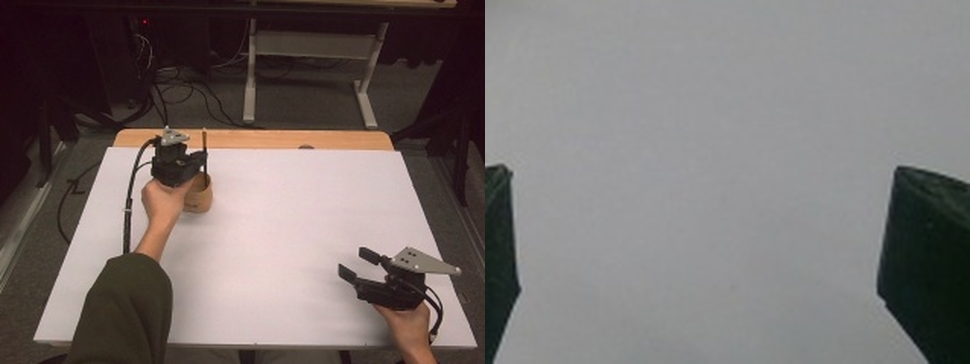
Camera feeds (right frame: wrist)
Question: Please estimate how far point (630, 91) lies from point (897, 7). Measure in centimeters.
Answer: approx. 12.9 centimeters

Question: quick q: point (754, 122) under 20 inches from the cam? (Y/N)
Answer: Y

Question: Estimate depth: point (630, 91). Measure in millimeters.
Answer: approx. 258 millimeters

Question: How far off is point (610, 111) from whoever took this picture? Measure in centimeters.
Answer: approx. 24.9 centimeters

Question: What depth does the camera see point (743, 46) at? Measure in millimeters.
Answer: approx. 278 millimeters

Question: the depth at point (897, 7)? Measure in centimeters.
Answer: approx. 29.2 centimeters

